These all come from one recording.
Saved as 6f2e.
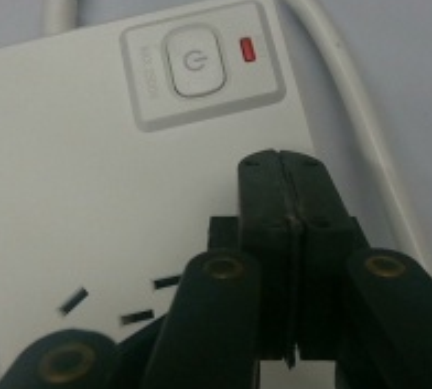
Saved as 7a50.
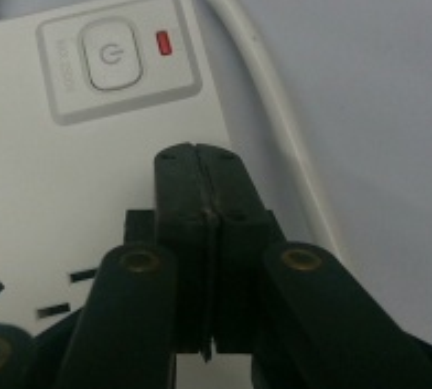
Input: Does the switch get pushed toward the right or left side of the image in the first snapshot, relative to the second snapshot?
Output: right
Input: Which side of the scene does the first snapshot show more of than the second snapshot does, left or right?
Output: left
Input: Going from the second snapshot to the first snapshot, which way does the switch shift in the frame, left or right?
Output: right
